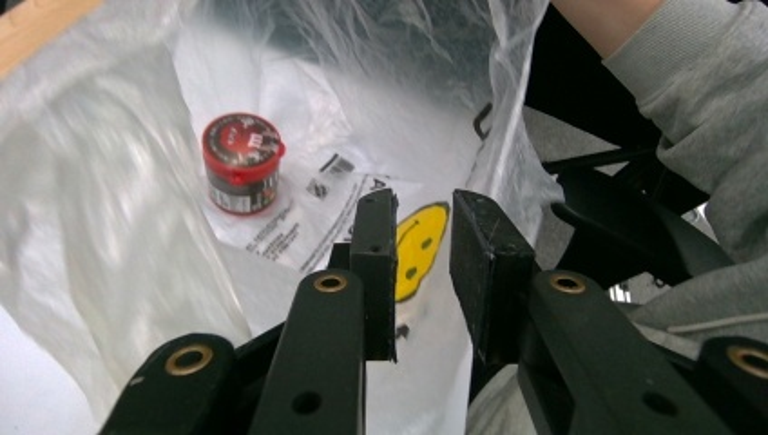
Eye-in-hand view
(1) The jar at (240, 164) — real length?
Solution: 9.2cm.
(2) How much jaw opening does the jar at (240, 164) require?
Solution: 5.9cm.
